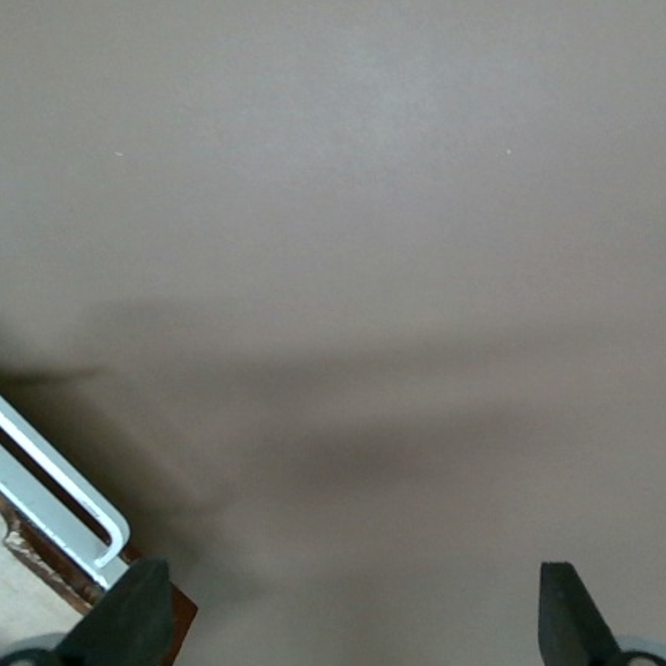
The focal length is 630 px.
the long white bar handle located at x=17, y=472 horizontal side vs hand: left
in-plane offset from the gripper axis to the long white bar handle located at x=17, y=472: left: 26.1 centimetres; down: 9.1 centimetres
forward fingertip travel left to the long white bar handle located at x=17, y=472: 27.9 centimetres
